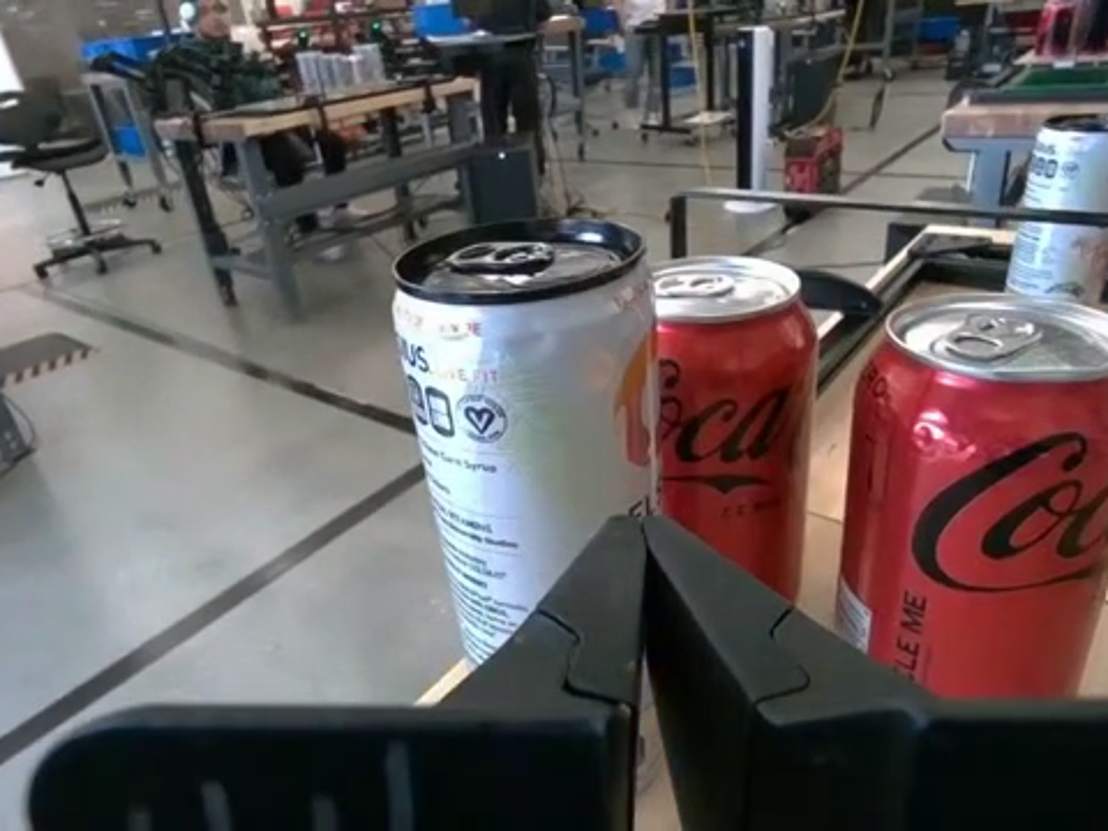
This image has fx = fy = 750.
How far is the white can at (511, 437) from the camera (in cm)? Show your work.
True size ≈ 5.3 cm
Opposite edges: (422, 457), (657, 406)
Apparent size = √((657 - 422)² + (457 - 406)²) = 240 px
Depth = focal length × true size / apparent size = 750 × 5.3 / 240 = 16.6 cm
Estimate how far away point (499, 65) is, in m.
3.695
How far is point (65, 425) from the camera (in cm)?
260.4
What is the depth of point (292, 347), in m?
3.051
